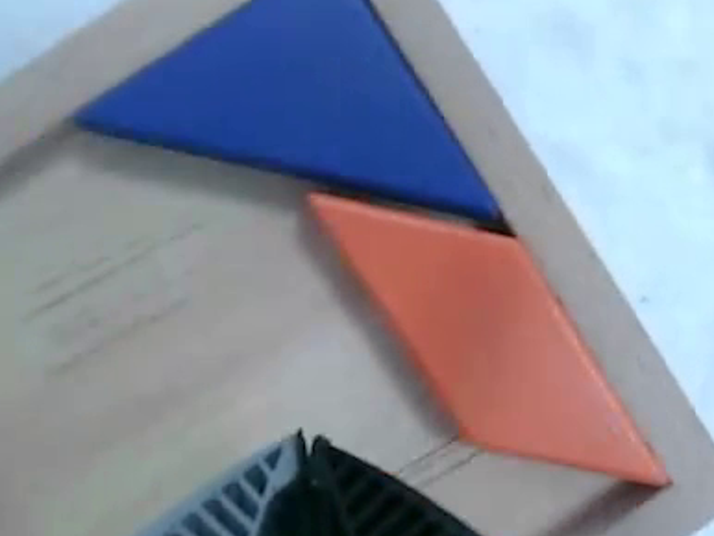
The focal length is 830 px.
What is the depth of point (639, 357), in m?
0.134
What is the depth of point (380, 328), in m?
0.136
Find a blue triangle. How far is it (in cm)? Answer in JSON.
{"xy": [306, 91], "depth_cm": 12.5}
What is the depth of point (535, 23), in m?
0.135
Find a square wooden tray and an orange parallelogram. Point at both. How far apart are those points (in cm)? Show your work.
Square wooden tray: pixel (602, 359), depth ≈ 13.3 cm
Orange parallelogram: pixel (481, 341), depth ≈ 12.9 cm
Gap in the image plane ≈ 2.0 cm
Depth gap = 13.3 - 12.9 = 0.4 cm
Distance = √(gap in the image plane² + depth gap²) = √(2.0² + 0.4²) = 2.0 cm
